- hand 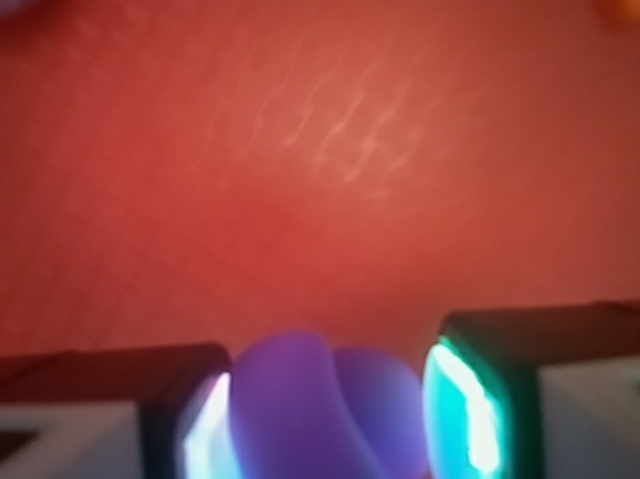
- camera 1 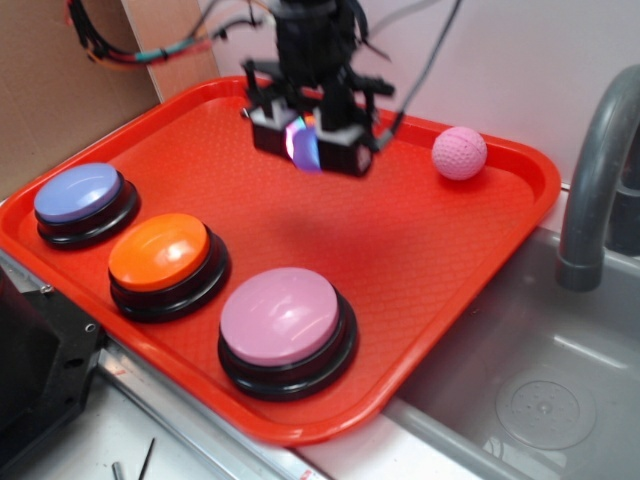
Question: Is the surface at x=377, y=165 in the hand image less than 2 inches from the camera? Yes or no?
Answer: no

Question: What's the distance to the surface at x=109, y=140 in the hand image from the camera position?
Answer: 4.1 inches

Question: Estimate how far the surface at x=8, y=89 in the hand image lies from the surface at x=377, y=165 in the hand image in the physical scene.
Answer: 3.6 inches

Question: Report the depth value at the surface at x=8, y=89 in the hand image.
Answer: 4.0 inches

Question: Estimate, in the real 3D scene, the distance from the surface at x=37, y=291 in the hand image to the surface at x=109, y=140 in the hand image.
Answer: 1.7 inches

